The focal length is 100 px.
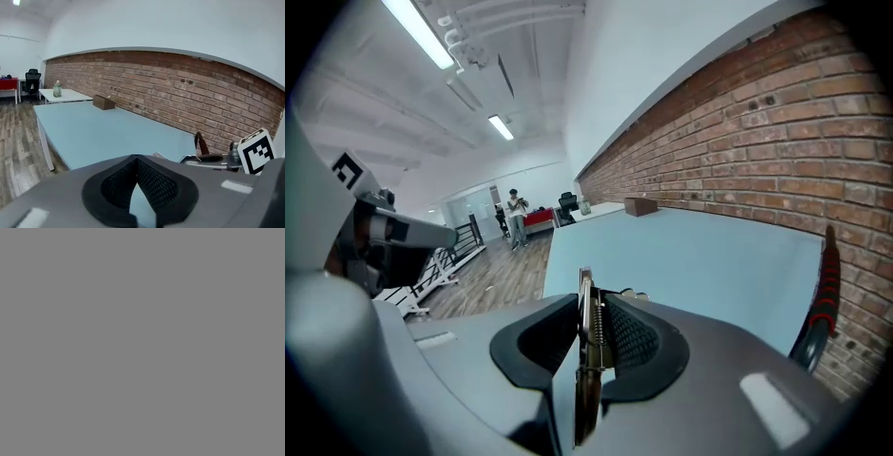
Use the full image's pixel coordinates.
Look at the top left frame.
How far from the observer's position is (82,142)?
1.308 ft

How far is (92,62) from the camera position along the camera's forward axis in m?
1.18

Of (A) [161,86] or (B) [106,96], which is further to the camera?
(B) [106,96]

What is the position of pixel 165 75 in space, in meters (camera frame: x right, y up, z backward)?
(0.220, 0.350, -0.835)

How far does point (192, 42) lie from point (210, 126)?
70.5cm

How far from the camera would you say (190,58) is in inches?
28.32

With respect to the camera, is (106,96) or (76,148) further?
(106,96)

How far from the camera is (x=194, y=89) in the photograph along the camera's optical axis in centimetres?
76.0

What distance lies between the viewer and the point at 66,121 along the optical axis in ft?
1.69

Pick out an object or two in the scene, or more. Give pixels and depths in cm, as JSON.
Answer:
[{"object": "cardboard box", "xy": [102, 103], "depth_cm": 85.8}]

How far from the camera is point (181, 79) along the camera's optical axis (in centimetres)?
78.6

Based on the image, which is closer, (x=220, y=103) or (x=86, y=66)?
(x=220, y=103)

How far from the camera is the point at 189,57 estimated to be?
0.72 meters

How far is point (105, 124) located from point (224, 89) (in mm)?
979

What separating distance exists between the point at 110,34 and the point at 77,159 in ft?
3.95

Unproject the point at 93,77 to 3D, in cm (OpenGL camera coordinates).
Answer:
(-69.4, 52.2, -120.3)

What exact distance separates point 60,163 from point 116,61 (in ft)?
4.66

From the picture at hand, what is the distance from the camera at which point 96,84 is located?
1.20 m
